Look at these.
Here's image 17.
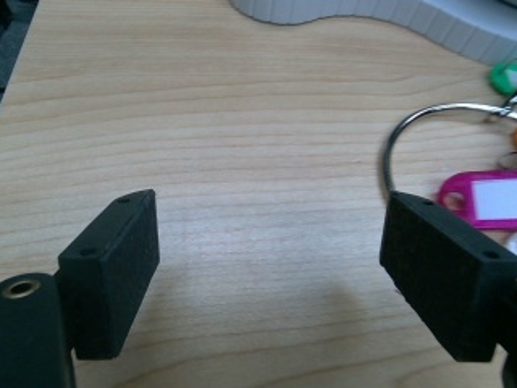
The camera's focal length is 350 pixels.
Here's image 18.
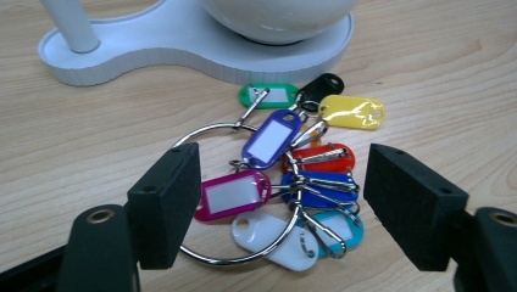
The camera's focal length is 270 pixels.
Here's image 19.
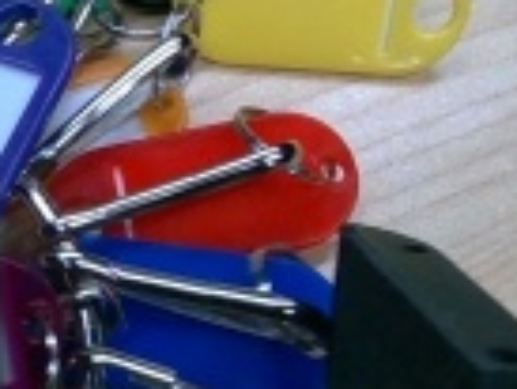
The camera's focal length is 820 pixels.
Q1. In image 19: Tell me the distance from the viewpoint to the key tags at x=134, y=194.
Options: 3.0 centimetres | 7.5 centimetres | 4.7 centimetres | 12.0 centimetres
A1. 12.0 centimetres

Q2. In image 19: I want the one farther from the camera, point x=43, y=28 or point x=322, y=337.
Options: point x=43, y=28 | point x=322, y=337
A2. point x=43, y=28

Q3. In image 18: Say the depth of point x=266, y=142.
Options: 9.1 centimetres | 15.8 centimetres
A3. 15.8 centimetres

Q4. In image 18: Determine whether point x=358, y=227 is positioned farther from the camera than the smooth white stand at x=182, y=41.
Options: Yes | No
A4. No

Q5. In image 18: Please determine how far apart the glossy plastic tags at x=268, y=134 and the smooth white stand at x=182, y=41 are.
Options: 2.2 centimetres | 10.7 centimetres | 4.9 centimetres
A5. 10.7 centimetres

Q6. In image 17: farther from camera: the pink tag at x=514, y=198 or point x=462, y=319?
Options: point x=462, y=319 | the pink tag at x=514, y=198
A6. the pink tag at x=514, y=198

